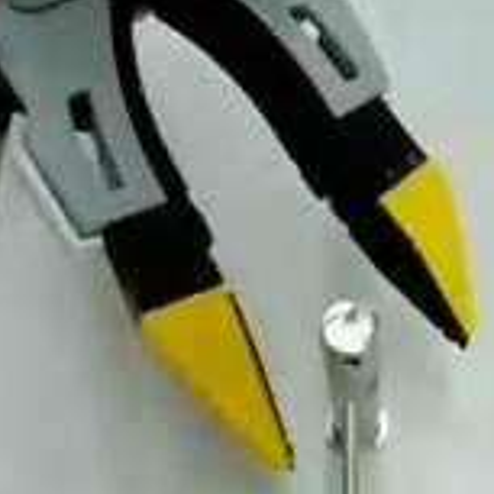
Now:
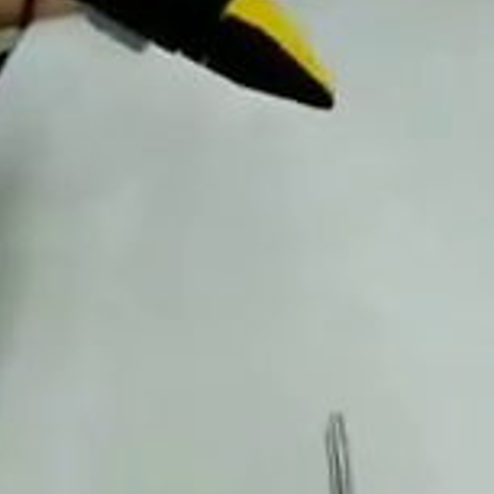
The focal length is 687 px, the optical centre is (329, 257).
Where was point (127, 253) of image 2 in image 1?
[220, 112]
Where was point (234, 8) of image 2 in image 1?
moved
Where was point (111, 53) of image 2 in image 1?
out of view
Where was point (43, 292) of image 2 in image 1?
hidden
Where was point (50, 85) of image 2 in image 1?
out of view
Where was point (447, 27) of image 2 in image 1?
out of view
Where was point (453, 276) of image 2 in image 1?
out of view
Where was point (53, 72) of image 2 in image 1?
out of view
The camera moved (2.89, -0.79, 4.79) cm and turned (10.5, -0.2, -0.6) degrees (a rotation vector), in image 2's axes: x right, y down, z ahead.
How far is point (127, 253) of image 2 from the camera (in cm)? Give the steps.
Same point in image 1: (220, 112)
Lens distortion: too large to triangulate
Depth ≈ 24.3 cm
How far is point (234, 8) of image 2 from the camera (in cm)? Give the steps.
Same point in image 1: it moved, so can't triangulate
Depth ≈ 20.8 cm
